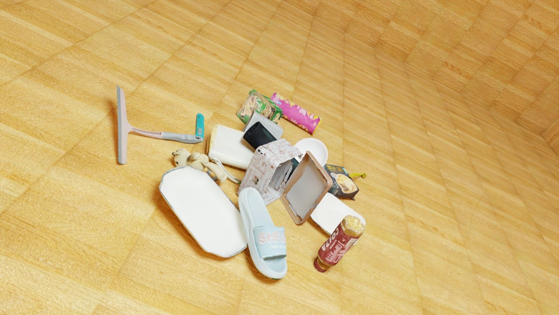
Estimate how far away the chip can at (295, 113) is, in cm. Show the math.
Opposite edges: (270, 97), (317, 126)
Real size across the view ~ 21.2 cm
Size in the image = sqrt((317 - 270)**2 + (126 - 97)**2) = 55 px
Focal length ~ 400 px
Depth = focal length * real size / size in the image = 400 * 21.2 / 55 = 154.2 cm
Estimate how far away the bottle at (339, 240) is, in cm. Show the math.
Opposite edges: (358, 218), (317, 270)
Real size across the view ~ 16.3 cm
Size in the image = sqrt((358 - 317)**2 + (270 - 218)**2) = 66 px
Depth = focal length * real size / size in the image = 400 * 16.3 / 66 = 98.8 cm
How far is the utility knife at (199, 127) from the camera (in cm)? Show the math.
Opposite edges: (201, 114), (199, 138)
Real size across the view ~ 7.7 cm
Size in the image = sqrt((201 - 199)**2 + (138 - 114)**2) = 24 px
Depth = focal length * real size / size in the image = 400 * 7.7 / 24 = 128.3 cm
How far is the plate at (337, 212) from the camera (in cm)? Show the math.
Opposite edges: (325, 194), (365, 224)
Real size across the view ~ 14.9 cm
Size in the image = sqrt((365 - 325)**2 + (224 - 194)**2) = 50 px
Depth = focal length * real size / size in the image = 400 * 14.9 / 50 = 119.2 cm
